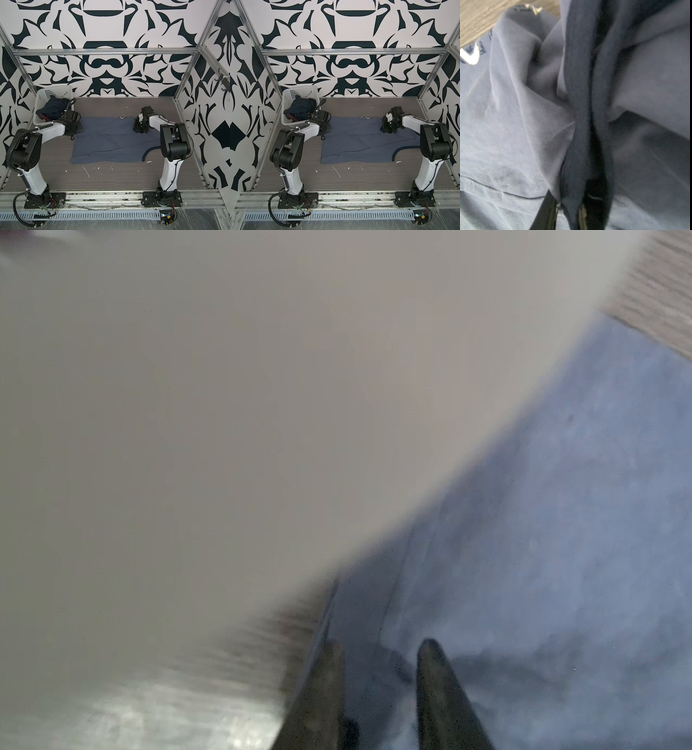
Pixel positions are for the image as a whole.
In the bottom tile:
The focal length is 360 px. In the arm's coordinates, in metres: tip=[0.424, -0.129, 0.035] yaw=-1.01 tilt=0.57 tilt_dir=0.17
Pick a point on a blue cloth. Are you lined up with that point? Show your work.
Blue cloth: at (632, 563)
Where the gripper would land: (355, 634)
Offset right in the picture ~ 0.101 m
Offset up in the picture ~ 0.016 m
Picture right, in the arm's axes = (cos(yaw), sin(yaw)) = (cos(-1.01), sin(-1.01)) = (0.532, -0.847)
Picture up, in the arm's axes = (-sin(yaw), cos(yaw)) = (0.847, 0.532)
Move = offset right * picture right + offset up * picture up = 0.101 * (0.532, -0.847) + 0.016 * (0.847, 0.532) = (0.067, -0.077) m
New position = tip + move = (0.424, -0.129) + (0.067, -0.077) = (0.491, -0.206) m
Distance to move = sqrt(0.067**2 + (-0.077)**2) = 0.102 m
Lined up (within 0.02 m)? 0.102 >= 0.02, so no
